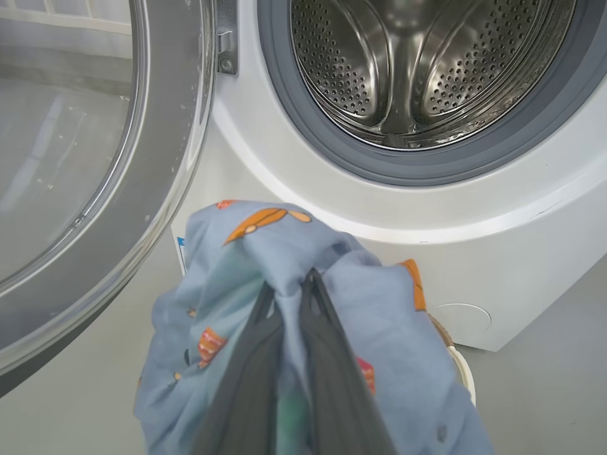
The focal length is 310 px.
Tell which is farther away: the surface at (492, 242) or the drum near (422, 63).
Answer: The drum near (422, 63)
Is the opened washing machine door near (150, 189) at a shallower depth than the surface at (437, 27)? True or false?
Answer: True
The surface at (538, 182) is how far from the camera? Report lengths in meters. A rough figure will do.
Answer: 0.35 meters
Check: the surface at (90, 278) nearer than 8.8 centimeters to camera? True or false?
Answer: False
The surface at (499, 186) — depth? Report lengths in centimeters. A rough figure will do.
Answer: 37 centimeters
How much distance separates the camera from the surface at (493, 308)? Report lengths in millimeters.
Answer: 494 millimeters
